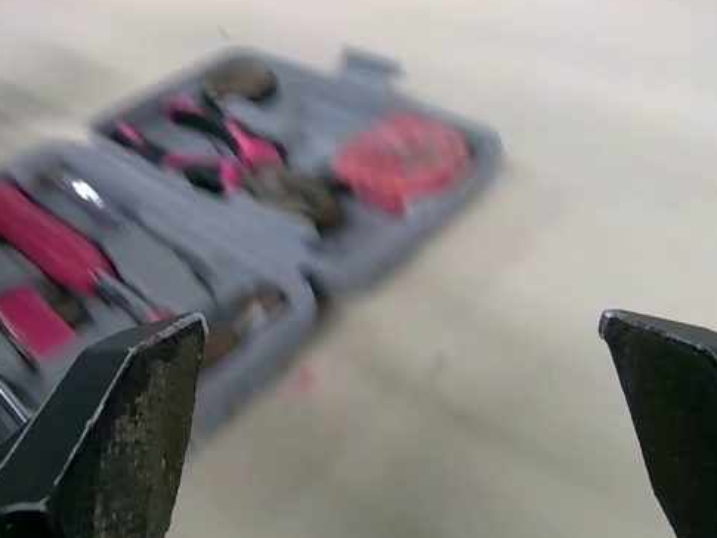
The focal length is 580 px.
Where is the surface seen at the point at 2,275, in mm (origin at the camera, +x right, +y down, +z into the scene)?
(-145, 3, 233)

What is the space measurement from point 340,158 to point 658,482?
0.213m

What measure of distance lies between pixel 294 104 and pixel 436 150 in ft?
0.341

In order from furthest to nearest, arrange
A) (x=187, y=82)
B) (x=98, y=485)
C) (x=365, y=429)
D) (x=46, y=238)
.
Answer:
1. (x=187, y=82)
2. (x=46, y=238)
3. (x=365, y=429)
4. (x=98, y=485)

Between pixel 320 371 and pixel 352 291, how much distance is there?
0.039 metres

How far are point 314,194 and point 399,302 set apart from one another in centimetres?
6.7

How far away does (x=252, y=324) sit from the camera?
0.663 feet

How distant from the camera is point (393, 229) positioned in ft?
0.787

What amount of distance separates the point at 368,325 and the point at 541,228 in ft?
0.290

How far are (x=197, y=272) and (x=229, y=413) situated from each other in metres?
0.064

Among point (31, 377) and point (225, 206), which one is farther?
point (225, 206)

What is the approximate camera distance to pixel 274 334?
8.00 inches

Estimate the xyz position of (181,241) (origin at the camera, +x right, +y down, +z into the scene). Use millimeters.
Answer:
(-74, -11, 243)

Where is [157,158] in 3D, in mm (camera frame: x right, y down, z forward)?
(-101, -55, 293)

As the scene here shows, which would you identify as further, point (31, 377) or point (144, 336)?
point (31, 377)

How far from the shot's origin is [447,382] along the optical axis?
193 mm

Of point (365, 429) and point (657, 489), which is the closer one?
point (657, 489)

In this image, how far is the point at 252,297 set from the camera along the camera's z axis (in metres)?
0.210

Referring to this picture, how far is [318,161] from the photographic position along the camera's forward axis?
0.280 metres

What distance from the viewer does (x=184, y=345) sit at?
91mm

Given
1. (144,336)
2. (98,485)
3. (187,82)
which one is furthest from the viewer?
(187,82)

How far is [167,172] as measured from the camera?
27.9cm

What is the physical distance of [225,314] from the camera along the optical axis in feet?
0.681
